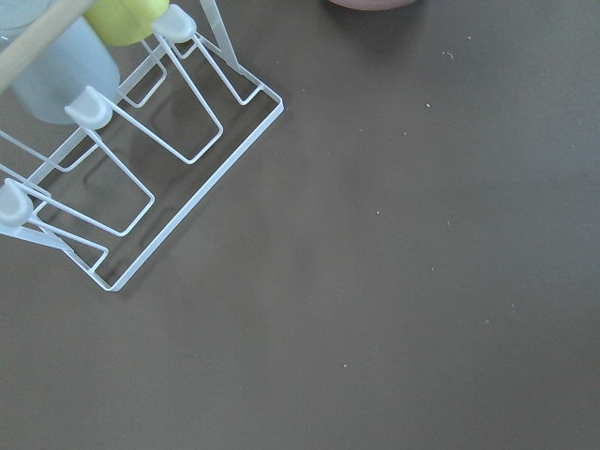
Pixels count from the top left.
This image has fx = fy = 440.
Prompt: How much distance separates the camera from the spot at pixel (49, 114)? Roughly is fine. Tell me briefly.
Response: 31 cm, roughly.

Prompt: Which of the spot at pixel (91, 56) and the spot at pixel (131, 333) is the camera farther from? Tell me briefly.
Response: The spot at pixel (131, 333), it's more distant.

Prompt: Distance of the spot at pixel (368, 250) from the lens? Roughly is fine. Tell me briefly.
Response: It's 38 cm away.

